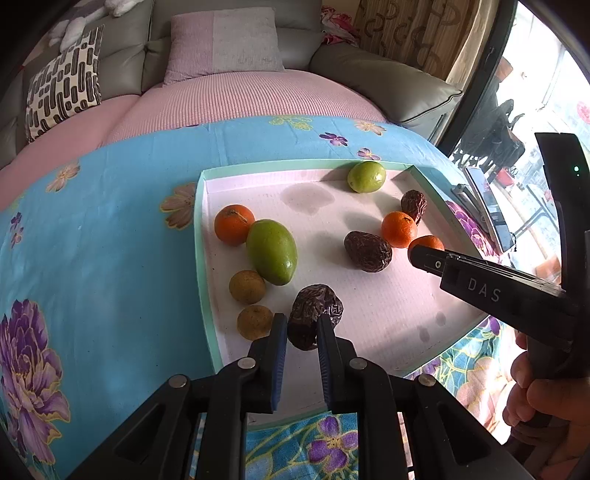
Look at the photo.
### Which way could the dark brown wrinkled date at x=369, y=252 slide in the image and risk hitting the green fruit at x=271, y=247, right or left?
left

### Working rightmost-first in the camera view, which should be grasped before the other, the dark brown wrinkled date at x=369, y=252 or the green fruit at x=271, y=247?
the dark brown wrinkled date

